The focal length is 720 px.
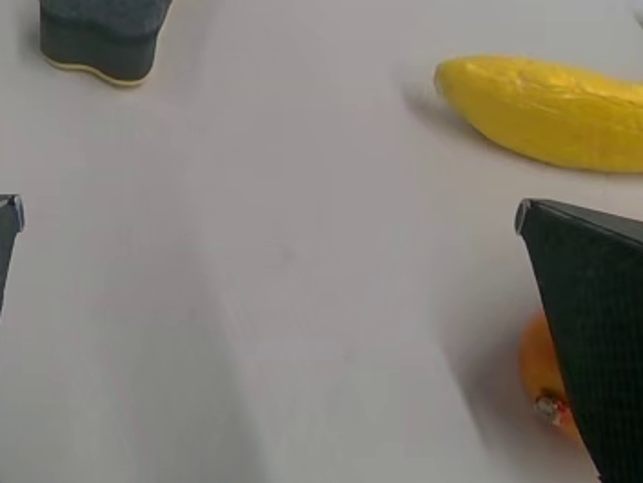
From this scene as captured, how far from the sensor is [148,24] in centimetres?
19.6

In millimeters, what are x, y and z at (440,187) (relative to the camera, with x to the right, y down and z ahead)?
(36, -17, 229)

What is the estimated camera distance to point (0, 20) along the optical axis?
214 mm

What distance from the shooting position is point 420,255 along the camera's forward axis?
21.1 centimetres

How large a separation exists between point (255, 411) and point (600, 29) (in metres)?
0.229

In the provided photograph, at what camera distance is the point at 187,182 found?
7.94 inches

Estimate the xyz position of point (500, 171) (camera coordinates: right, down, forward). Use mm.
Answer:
(57, -23, 241)

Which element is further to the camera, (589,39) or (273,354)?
(589,39)

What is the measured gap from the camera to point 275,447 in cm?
16.5

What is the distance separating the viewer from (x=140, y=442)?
0.156 m

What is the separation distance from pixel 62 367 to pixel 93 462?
0.91 inches

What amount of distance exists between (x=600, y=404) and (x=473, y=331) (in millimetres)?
114

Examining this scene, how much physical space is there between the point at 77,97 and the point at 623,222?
16.5cm

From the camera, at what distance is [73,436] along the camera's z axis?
15.2 cm

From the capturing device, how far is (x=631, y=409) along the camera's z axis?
81 millimetres

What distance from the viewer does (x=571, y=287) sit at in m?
0.094

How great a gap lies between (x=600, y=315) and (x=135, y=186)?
0.455 feet

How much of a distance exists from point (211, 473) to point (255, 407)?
0.019 metres

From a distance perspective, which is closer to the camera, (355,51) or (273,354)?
(273,354)

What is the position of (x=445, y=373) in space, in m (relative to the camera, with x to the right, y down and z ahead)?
(0.031, 0.033, 0.191)
